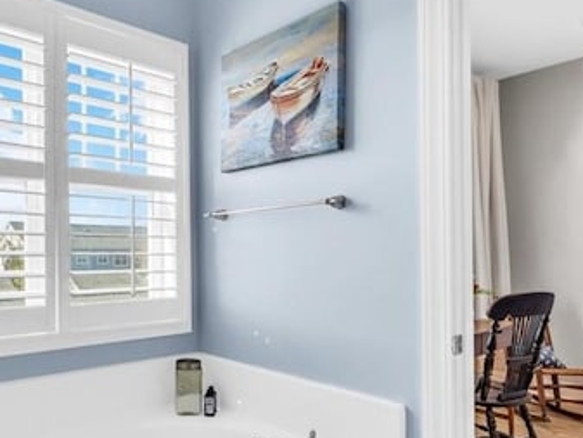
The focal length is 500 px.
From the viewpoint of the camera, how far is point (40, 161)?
1.65 metres

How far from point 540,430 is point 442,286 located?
2.63 m

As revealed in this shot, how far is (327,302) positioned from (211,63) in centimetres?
116

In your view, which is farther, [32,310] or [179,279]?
[179,279]

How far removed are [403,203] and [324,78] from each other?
20.0 inches

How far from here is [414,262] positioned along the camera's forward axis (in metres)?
1.54

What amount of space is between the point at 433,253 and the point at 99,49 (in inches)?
55.5

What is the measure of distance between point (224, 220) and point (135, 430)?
91 centimetres

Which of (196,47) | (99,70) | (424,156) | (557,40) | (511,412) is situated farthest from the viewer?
(557,40)

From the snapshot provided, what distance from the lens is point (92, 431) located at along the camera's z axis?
1.66 meters

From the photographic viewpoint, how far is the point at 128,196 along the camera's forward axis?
1.96 meters

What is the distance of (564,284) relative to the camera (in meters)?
4.27

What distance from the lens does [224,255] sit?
209 cm

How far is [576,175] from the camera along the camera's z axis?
426cm

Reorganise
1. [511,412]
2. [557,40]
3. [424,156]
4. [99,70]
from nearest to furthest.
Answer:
[424,156], [99,70], [511,412], [557,40]

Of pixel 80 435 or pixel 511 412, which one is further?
pixel 511 412

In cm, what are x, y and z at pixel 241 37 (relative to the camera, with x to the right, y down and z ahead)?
(-22, -73, 208)

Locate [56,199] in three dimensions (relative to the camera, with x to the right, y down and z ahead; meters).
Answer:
(-0.85, -0.07, 1.69)

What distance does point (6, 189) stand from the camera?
156cm

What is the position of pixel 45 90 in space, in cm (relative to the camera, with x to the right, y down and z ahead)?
(-88, -46, 168)

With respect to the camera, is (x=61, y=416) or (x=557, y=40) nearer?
(x=61, y=416)

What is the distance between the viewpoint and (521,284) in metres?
4.47

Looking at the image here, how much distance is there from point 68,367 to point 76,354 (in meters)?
0.06
